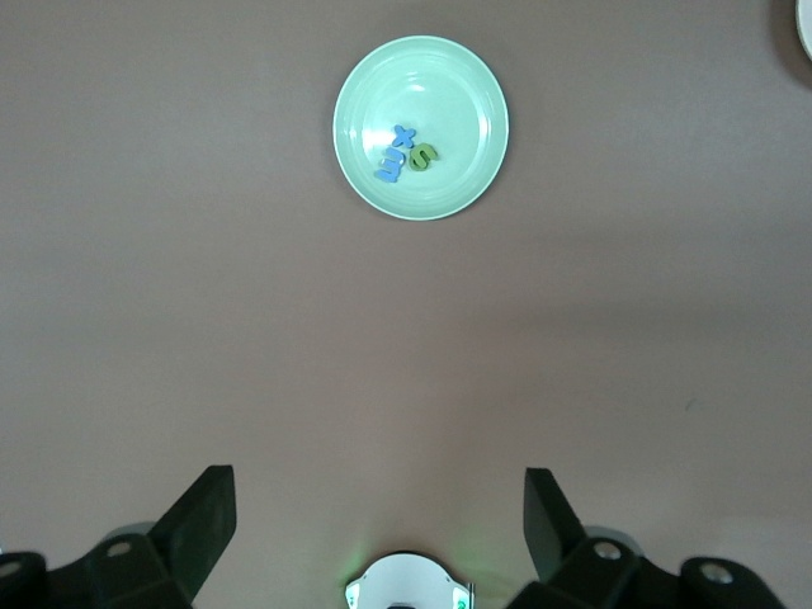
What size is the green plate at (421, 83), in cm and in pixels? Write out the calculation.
Actual size ≈ 20.0 cm
Edges: (421, 36), (421, 220)
Size in pixels = 220 − 36 = 184 px
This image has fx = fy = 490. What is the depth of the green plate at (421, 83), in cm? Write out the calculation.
Distance = focal length × actual size ÷ size in pixels = 490 × 20.0 ÷ 184 = 53.3 cm
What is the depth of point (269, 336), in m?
0.659
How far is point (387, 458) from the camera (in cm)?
69.7
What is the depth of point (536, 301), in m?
0.626
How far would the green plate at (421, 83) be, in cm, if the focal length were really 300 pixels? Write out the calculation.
Distance = focal length × actual size ÷ size in pixels = 300 × 20.0 ÷ 184 = 32.6 cm
